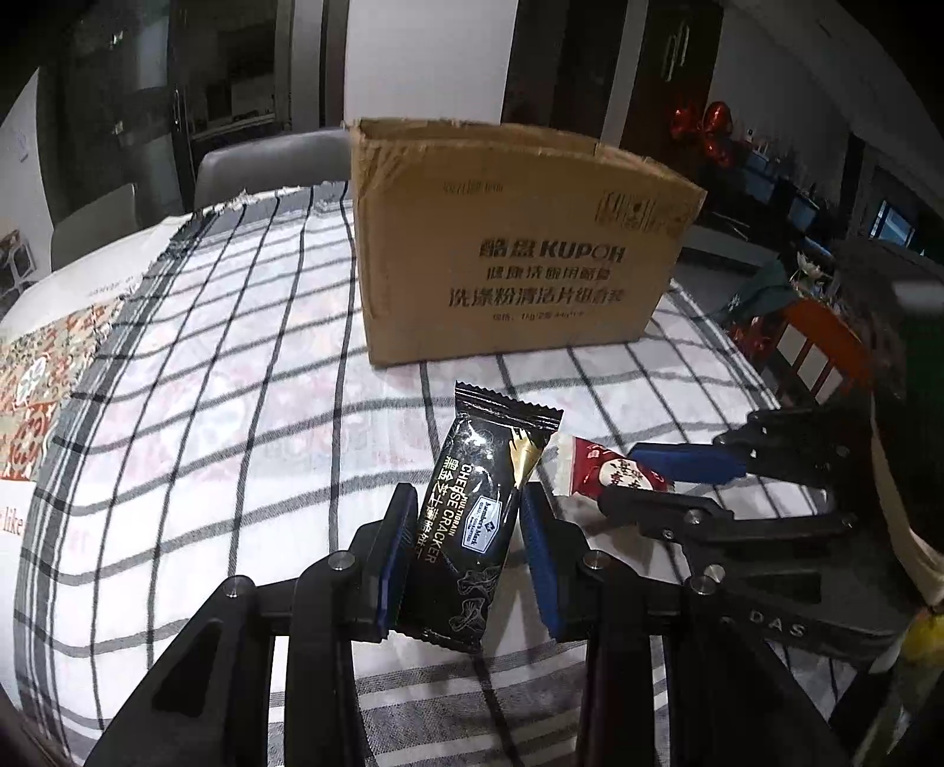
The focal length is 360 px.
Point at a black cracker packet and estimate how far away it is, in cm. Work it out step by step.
Location: (472, 520)
Edges: (422, 505), (513, 531)
Size in pixels = sqrt((513 - 422)^2 + (531 - 505)^2) = 95 px
Real size ≈ 3.1 cm
Distance = focal length * real size / size in pixels = 360 * 3.1 / 95 = 11.7 cm
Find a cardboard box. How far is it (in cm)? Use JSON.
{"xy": [520, 248], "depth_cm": 19.8}
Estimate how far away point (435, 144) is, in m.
0.140
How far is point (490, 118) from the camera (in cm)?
107.9
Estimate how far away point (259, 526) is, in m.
0.165
